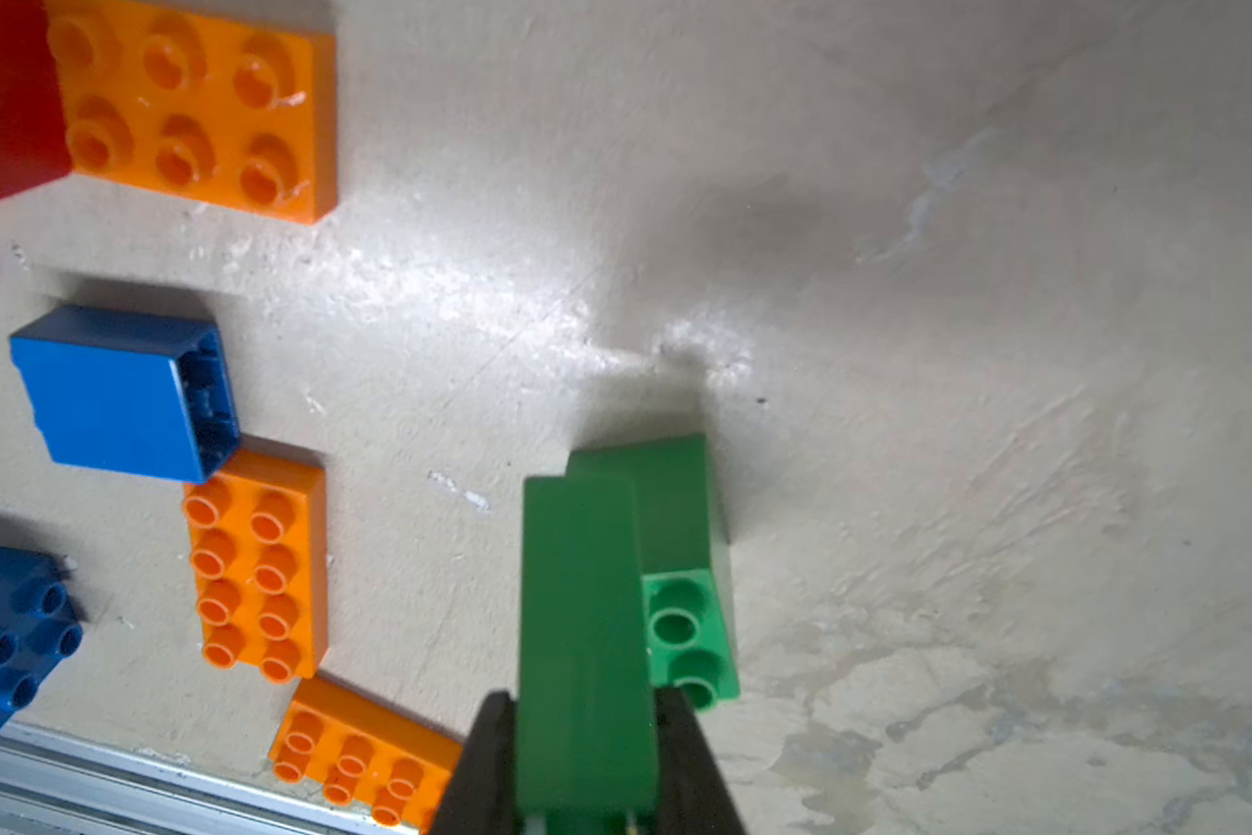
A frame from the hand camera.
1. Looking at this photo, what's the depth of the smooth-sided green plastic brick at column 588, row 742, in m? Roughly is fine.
0.08 meters
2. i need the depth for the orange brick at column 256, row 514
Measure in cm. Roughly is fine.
16 centimeters
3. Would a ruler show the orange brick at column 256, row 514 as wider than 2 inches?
Nope
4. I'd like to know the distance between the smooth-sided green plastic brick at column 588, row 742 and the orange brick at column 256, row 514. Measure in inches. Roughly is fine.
5 inches
